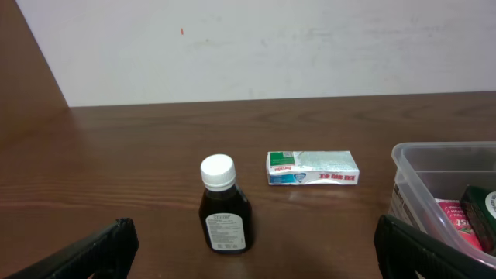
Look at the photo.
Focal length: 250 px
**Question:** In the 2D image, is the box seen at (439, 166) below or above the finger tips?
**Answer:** above

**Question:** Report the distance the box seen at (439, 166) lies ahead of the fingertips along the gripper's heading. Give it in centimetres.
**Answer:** 14.8cm

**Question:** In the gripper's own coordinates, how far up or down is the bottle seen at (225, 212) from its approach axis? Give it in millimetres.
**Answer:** down 91mm

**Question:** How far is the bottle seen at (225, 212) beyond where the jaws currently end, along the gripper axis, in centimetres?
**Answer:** 10.9cm

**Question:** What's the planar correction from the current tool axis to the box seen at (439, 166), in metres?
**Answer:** right 0.196m, down 0.065m

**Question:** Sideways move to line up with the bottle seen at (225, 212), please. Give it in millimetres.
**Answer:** left 22mm

